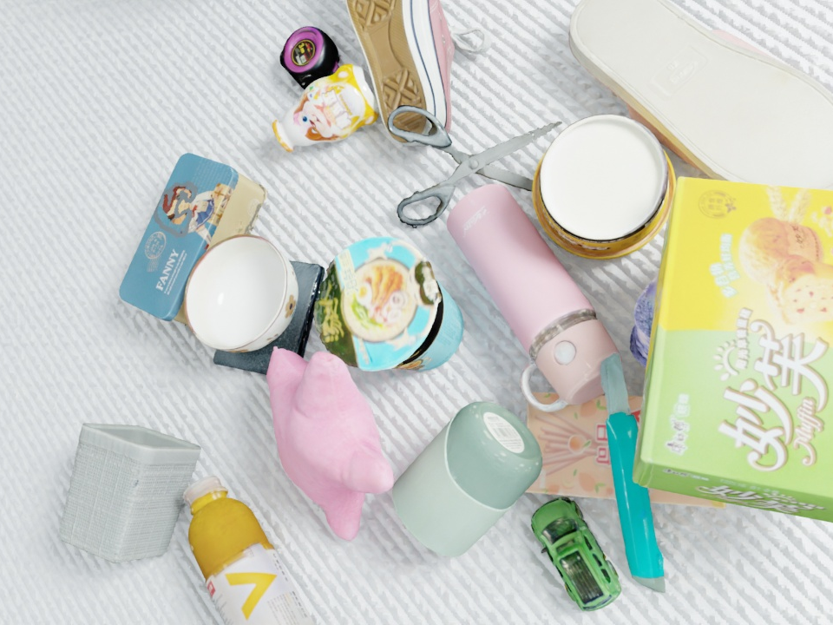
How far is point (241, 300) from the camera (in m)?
0.73
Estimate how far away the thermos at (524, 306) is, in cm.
67.3
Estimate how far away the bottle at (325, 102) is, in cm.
80.0
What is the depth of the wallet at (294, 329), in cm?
80.1
